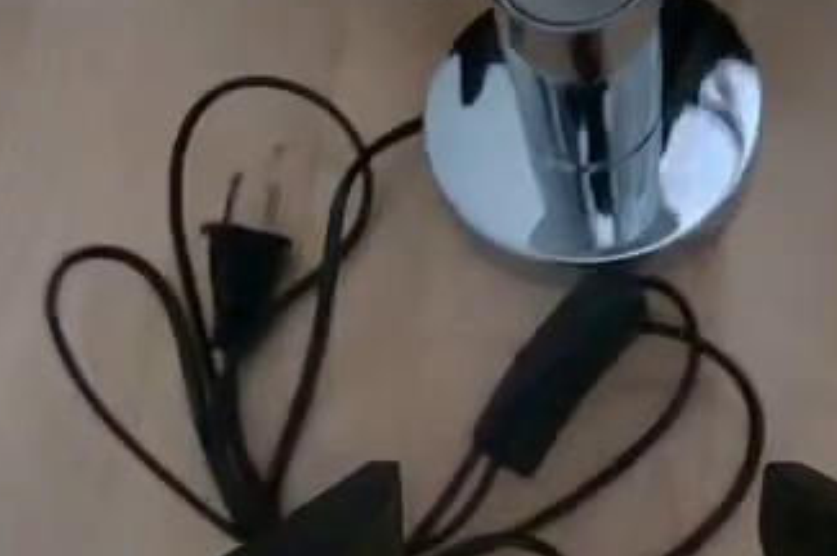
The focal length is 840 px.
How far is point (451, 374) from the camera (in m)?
0.252
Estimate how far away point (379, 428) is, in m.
0.252
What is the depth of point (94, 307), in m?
0.281
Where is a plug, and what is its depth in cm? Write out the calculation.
Location: (251, 248)
Opposite edges: (210, 263), (289, 256)
Size in pixels = √((289 − 210)² + (263 − 256)²) = 79 px
Real size ≈ 2.5 cm
Depth = focal length × real size / size in pixels = 840 × 2.5 / 79 = 26.6 cm
